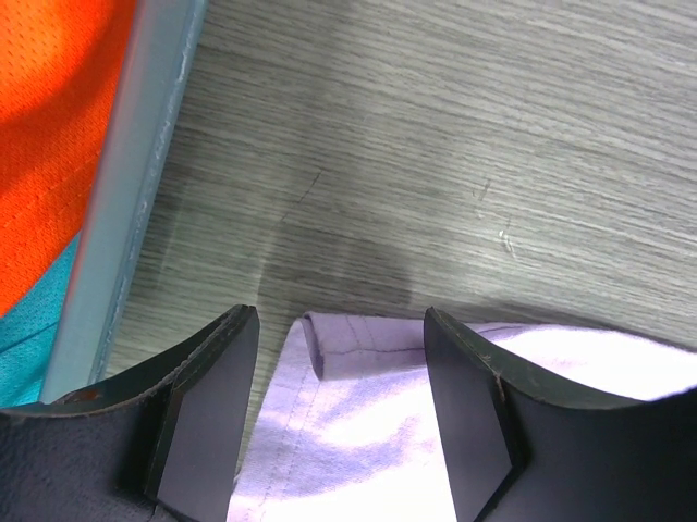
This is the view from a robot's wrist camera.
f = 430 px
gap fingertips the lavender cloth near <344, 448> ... 7 centimeters
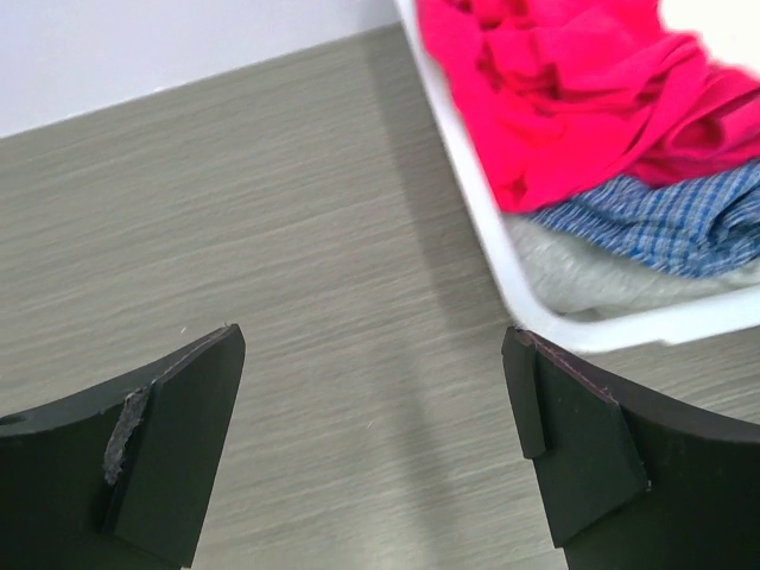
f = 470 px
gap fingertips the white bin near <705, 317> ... 16 centimeters
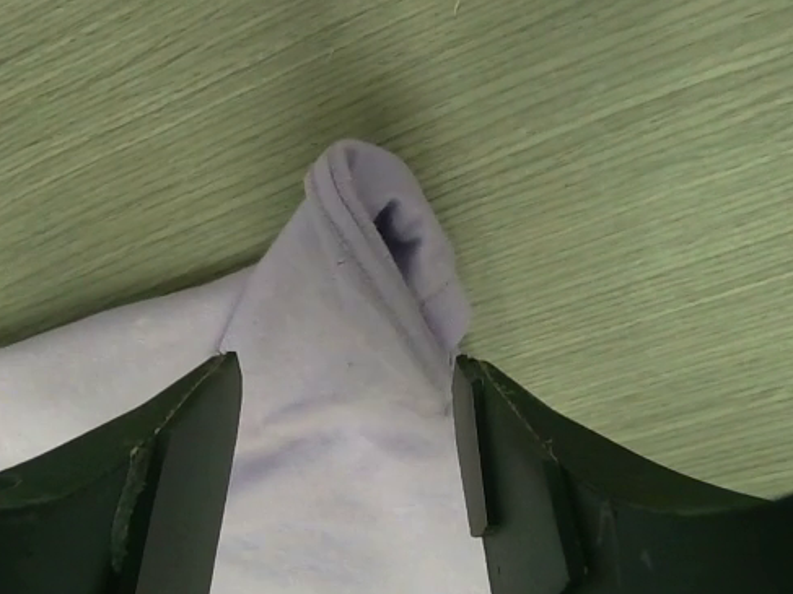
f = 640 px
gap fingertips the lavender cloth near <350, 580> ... 12 centimeters
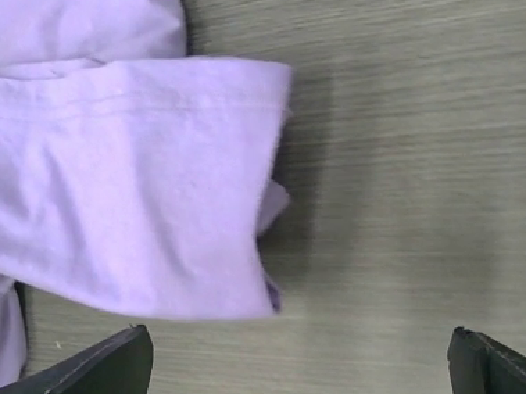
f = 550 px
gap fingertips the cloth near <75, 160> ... 14 centimeters
